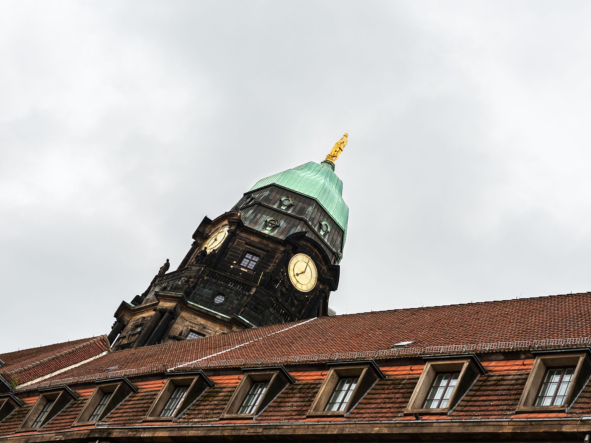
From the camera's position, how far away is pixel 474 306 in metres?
27.7

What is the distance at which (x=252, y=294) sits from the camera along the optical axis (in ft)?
151

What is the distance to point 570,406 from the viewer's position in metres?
15.6

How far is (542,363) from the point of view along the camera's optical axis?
56.0 feet

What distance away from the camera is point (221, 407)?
71.7 feet

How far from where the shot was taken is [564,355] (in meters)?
16.8

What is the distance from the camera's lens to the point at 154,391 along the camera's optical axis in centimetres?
2461

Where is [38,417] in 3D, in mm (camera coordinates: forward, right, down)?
(26855, -8561, 6525)

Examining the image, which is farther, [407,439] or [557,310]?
[557,310]

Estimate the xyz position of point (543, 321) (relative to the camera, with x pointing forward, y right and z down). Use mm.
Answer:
(22679, 7014, 2816)

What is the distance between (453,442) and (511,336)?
5.41m

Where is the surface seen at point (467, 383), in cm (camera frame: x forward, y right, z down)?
(1788, 383, 360)

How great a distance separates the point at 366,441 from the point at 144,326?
29128 mm

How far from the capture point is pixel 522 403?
16.1 m

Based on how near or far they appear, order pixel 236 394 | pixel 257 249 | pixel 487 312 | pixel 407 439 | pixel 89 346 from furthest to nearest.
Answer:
pixel 257 249, pixel 89 346, pixel 487 312, pixel 236 394, pixel 407 439

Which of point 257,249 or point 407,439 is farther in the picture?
point 257,249

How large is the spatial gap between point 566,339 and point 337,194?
133 ft

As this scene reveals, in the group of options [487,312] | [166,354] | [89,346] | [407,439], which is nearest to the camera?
[407,439]

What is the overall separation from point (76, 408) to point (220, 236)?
25441 millimetres

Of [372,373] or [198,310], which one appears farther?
[198,310]

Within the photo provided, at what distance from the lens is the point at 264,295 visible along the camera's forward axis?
46.3 meters

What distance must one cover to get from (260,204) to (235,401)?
1268 inches

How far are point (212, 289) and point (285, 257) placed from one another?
16.4 ft
